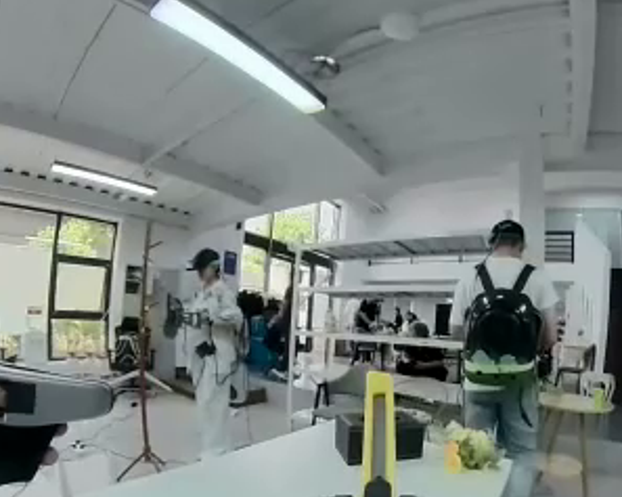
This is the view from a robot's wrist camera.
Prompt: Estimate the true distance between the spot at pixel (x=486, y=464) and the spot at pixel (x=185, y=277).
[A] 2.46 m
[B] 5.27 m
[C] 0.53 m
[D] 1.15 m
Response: B

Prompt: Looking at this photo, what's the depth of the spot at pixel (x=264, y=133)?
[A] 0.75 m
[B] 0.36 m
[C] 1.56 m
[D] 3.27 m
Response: D

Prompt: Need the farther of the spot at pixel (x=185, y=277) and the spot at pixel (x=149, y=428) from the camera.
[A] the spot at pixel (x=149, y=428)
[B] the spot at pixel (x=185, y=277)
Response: B

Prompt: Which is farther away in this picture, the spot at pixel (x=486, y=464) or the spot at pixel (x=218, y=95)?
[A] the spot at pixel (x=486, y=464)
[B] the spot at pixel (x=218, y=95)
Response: B

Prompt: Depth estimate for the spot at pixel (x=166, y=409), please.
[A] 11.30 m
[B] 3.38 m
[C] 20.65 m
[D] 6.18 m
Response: B

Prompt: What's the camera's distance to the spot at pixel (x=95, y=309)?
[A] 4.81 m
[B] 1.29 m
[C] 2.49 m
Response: A

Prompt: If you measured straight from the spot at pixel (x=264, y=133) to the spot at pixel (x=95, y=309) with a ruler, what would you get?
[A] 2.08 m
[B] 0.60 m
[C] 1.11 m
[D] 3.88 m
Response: D

